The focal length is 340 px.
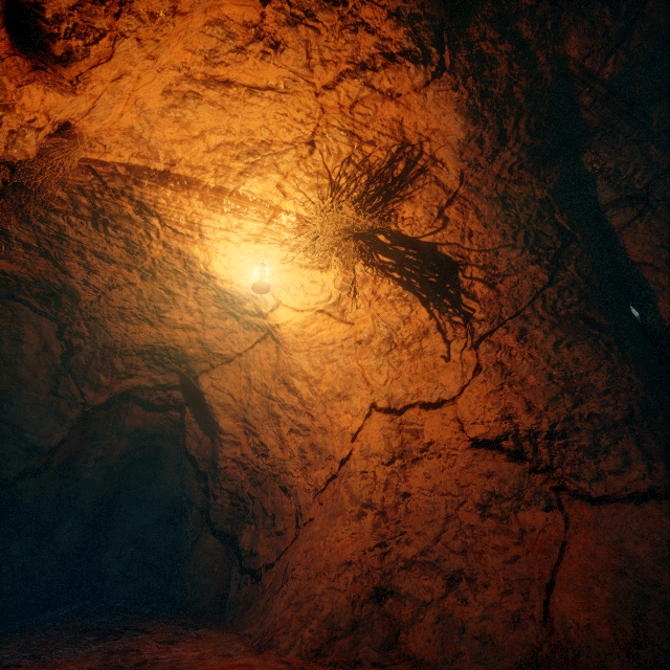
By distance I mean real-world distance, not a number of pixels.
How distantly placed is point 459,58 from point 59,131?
144 inches

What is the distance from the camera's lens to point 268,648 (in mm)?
3180

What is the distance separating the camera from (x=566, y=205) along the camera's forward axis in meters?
4.01

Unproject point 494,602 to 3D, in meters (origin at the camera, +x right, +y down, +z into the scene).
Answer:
(1.37, 2.30, 2.88)

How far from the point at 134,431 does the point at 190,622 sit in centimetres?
367

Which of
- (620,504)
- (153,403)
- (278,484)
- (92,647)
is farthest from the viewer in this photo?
(153,403)

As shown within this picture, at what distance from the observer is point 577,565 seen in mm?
2625

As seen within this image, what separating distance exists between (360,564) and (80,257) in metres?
5.61

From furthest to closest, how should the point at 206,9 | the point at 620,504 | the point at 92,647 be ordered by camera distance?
the point at 92,647, the point at 620,504, the point at 206,9

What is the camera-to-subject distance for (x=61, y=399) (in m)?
5.92

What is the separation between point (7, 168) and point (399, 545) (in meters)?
5.43

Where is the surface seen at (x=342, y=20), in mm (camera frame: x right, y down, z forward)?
(66, -2630, 2801)

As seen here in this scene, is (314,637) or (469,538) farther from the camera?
(469,538)

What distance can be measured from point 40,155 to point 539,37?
179 inches

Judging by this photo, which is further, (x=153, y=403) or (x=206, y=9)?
(x=153, y=403)

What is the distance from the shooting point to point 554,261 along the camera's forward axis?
3.95 meters

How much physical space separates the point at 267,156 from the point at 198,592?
6659 mm

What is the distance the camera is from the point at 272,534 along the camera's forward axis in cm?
509

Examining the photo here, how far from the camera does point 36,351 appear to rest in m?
5.74

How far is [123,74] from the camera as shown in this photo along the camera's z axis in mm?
2223

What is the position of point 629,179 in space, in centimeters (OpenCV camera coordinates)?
(325, -171, 369)

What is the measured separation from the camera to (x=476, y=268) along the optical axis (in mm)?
4348

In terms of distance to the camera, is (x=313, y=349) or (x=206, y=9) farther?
(x=313, y=349)
